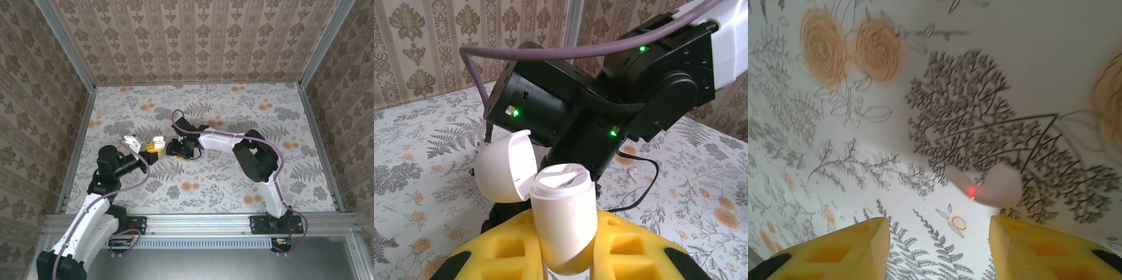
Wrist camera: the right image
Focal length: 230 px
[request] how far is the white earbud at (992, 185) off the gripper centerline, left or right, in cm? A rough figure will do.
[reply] Right 2 cm.
